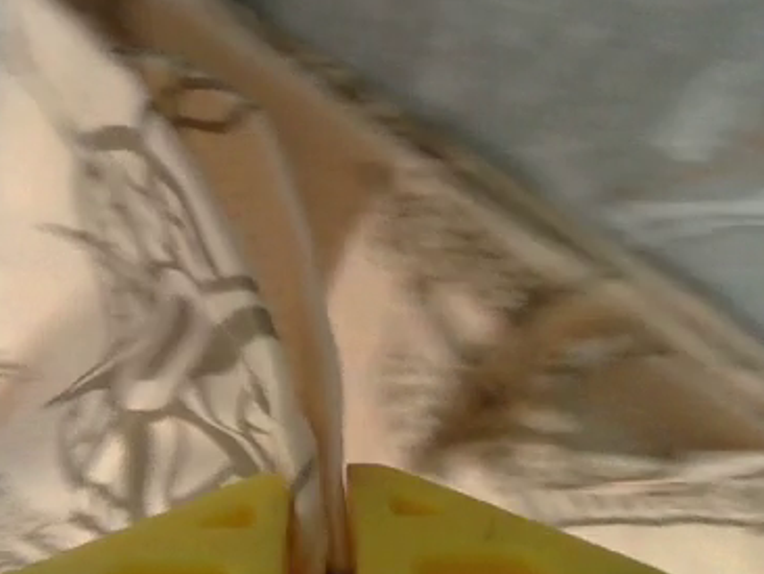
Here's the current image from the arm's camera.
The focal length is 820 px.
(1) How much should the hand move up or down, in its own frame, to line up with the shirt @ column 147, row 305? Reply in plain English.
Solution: Move the gripper 0.024 m down.
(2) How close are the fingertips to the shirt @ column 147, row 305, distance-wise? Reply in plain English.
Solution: approx 0.092 m
